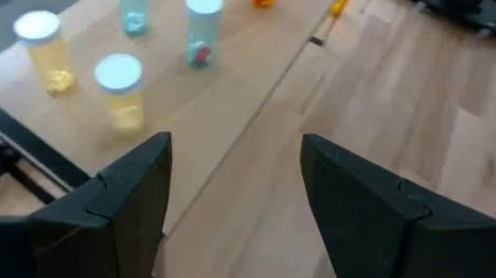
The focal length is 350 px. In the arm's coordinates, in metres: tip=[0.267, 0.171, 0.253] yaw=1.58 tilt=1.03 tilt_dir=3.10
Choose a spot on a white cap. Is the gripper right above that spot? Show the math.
White cap: pixel (117, 75)
Where the gripper would land: below the picture
Error right in the picture ≈ -0.060 m
Error up in the picture ≈ 0.077 m
Picture right, in the arm's axes = (cos(yaw), sin(yaw)) = (cos(1.58), sin(1.58)) = (-0.009, 1.000)
Picture up, in the arm's axes = (-sin(yaw), cos(yaw)) = (-1.000, -0.009)
Move = error right · picture right + error up · picture up = -0.060 · (-0.009, 1.000) + 0.077 · (-1.000, -0.009) = (-0.076, -0.061) m
New position = tip + move = (0.267, 0.171) + (-0.076, -0.061) = (0.191, 0.110) m
Length of the move = √((-0.076)² + (-0.061)²) = 0.097 m
Lined up (within 0.02 m)? 0.097 ≥ 0.02, so no
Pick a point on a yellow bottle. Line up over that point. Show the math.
Yellow bottle: pixel (36, 25)
Where the gripper would land: below the picture
Error right in the picture ≈ -0.116 m
Error up in the picture ≈ 0.112 m
Picture right, in the arm's axes = (cos(yaw), sin(yaw)) = (cos(1.58), sin(1.58)) = (-0.009, 1.000)
Picture up, in the arm's axes = (-sin(yaw), cos(yaw)) = (-1.000, -0.009)
Move = error right · picture right + error up · picture up = -0.116 · (-0.009, 1.000) + 0.112 · (-1.000, -0.009) = (-0.111, -0.117) m
New position = tip + move = (0.267, 0.171) + (-0.111, -0.117) = (0.156, 0.054) m
Length of the move = √((-0.111)² + (-0.117)²) = 0.161 m
Lined up to begin with (within 0.02 m)? 0.161 ≥ 0.02, so no
